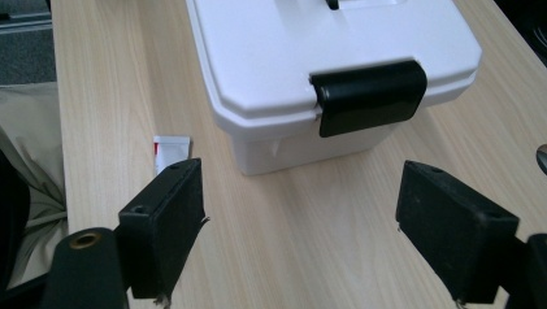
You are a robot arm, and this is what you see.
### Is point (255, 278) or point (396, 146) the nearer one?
Closer: point (255, 278)

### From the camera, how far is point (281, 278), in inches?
9.9 inches from the camera.

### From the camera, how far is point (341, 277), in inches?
Maybe 10.2 inches.

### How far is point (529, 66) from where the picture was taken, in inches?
Somewhere near 15.2 inches.

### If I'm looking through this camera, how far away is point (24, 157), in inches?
13.6 inches from the camera.

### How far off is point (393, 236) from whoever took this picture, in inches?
Its depth is about 10.9 inches.

